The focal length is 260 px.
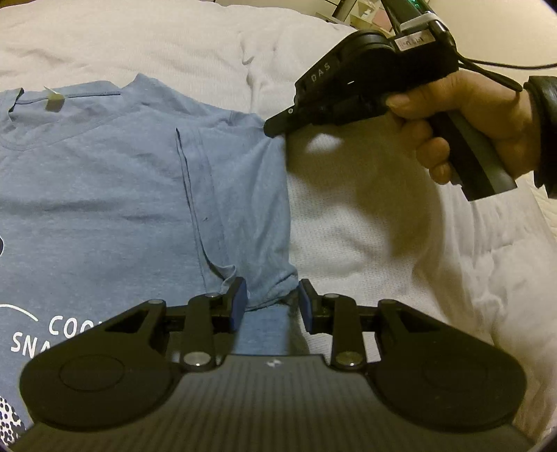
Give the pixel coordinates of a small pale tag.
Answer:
(54, 103)

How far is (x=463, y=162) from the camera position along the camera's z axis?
0.137 metres

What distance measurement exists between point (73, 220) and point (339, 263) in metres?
0.184

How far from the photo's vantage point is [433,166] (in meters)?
0.154

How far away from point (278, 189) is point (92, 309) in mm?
152

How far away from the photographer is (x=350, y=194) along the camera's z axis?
20.1cm

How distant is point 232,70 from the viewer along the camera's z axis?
1.039ft

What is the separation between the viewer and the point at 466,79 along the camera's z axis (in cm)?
11.9

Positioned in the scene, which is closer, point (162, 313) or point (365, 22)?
point (162, 313)

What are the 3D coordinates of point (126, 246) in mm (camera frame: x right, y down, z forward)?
(-89, 14, 134)

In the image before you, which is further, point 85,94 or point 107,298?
point 85,94

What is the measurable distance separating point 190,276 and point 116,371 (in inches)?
3.70

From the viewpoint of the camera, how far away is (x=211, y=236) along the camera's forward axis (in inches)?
6.24

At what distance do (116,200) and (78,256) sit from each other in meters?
0.046

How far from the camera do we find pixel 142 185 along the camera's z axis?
0.161m

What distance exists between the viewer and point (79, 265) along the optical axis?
0.115 meters

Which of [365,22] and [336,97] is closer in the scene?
[336,97]

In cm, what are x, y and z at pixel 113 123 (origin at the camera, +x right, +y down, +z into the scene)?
(-14.0, -8.5, 17.6)
